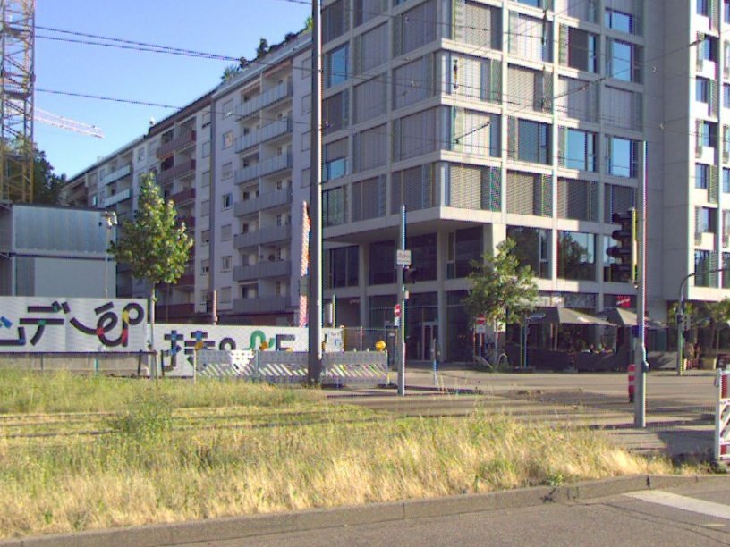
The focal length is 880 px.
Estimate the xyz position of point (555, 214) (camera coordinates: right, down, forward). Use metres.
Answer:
(11.87, -3.50, 56.08)

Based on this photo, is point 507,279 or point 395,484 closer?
point 395,484

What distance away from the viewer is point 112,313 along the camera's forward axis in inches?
1334

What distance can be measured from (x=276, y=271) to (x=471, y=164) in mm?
30055

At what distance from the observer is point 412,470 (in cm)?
815

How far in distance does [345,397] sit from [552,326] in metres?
35.0

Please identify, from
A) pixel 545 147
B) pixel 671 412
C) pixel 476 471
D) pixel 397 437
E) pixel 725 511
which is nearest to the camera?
pixel 725 511

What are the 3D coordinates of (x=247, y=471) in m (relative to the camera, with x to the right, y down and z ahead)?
(-1.04, 1.67, 7.62)

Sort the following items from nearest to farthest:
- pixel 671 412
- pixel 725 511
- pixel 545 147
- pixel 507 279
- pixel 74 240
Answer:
pixel 725 511 → pixel 671 412 → pixel 507 279 → pixel 74 240 → pixel 545 147

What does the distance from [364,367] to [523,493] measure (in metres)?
18.5

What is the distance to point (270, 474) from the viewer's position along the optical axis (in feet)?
24.6

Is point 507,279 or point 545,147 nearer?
point 507,279

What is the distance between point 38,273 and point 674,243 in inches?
1611

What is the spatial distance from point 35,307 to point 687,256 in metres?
43.6

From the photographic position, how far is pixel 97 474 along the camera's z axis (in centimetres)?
761

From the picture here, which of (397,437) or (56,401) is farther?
(56,401)

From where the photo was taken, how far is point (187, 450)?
8.71 m

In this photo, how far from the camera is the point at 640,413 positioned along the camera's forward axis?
15.7 metres

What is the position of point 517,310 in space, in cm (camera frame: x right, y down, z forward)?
(802, 194, 4696)

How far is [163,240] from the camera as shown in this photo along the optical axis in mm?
24204

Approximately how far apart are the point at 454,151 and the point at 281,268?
27370mm

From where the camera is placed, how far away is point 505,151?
177 ft

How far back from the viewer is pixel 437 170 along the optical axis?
51269 mm
